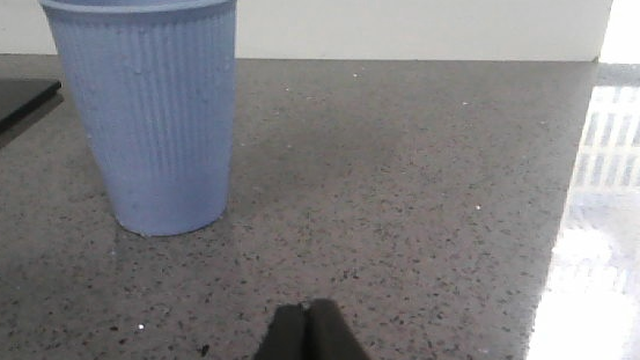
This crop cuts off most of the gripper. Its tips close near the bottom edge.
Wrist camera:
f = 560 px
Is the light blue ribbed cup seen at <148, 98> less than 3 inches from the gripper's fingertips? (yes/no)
no

